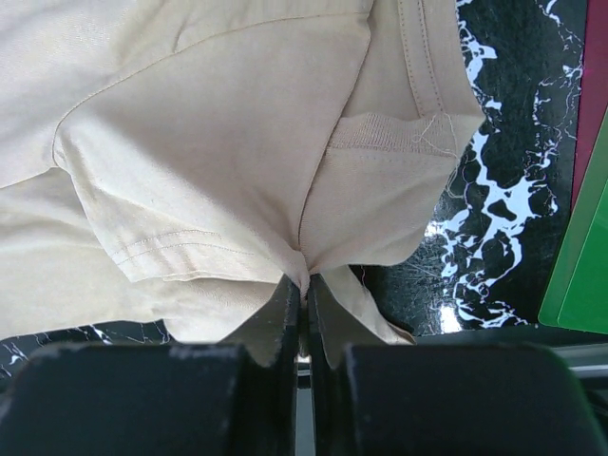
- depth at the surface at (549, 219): 0.218 m
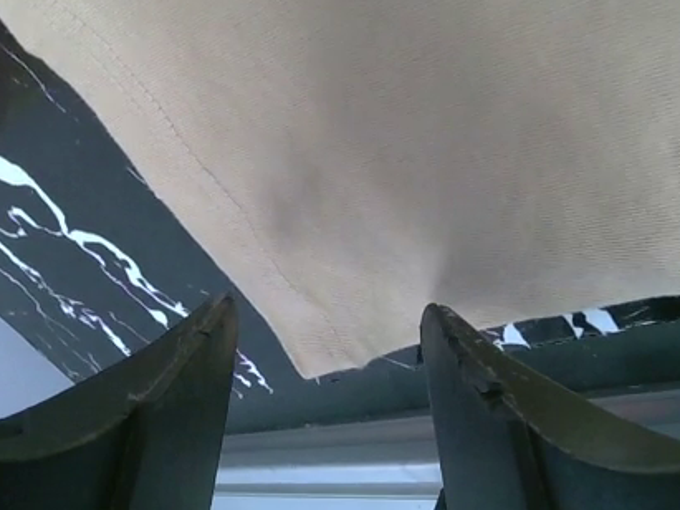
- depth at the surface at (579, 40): 0.103 m
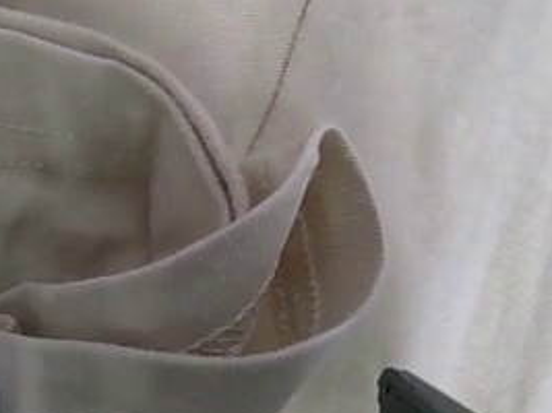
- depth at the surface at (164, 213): 0.151 m
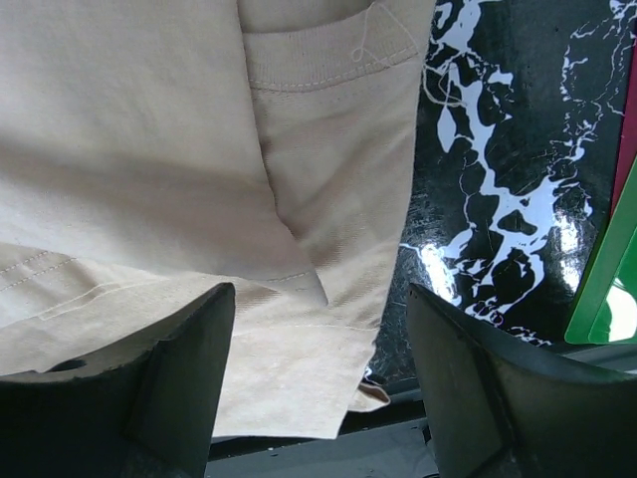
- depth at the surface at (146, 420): 0.077 m
